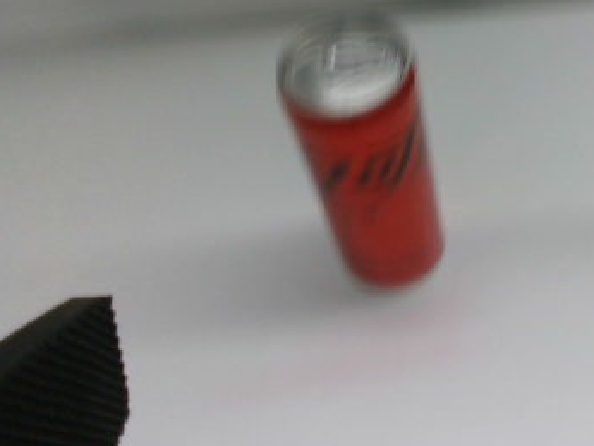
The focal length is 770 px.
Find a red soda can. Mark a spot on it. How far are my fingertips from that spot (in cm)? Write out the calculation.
Where the fingertips would meet: at (456, 350), depth ≈ 11.9 cm
Red soda can: at (345, 67), depth ≈ 30.3 cm
Ahead = object depth − fingertip depth = 30.3 − 11.9 = 18.4 cm
Right of the fingertips ≈ -3.2 cm
Down from the fingertips ≈ -6.1 cm
Distance = √(ahead² + right² + down²) = √(18.4² + (-3.2)² + (-6.1)²) = 19.6 cm
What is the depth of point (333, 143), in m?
0.302
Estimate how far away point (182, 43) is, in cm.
55.2
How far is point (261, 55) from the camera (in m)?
0.535
